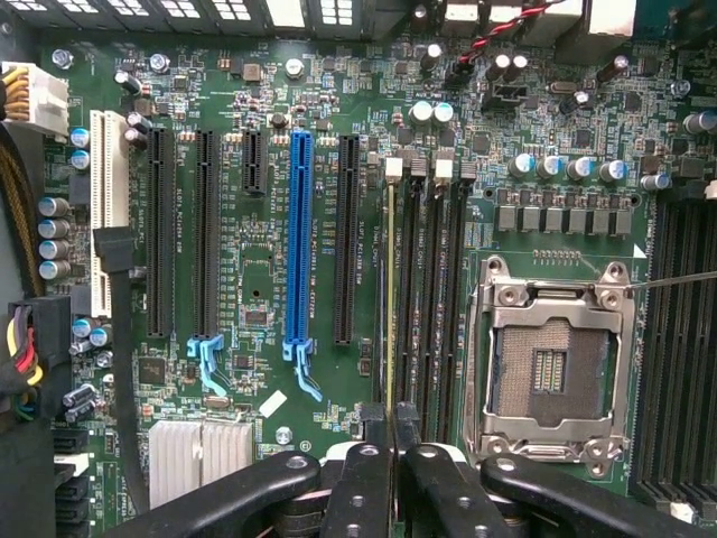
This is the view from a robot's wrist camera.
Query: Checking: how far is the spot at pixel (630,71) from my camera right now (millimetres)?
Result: The camera is 198 millimetres from the spot at pixel (630,71).
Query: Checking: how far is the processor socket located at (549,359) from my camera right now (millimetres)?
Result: The camera is 205 millimetres from the processor socket located at (549,359).
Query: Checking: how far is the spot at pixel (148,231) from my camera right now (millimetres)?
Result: The camera is 195 millimetres from the spot at pixel (148,231).
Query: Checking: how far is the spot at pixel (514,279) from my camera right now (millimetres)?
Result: The camera is 202 millimetres from the spot at pixel (514,279).
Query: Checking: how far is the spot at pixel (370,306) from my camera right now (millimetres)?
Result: The camera is 205 millimetres from the spot at pixel (370,306).
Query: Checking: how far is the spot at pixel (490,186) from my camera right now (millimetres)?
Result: The camera is 201 millimetres from the spot at pixel (490,186).
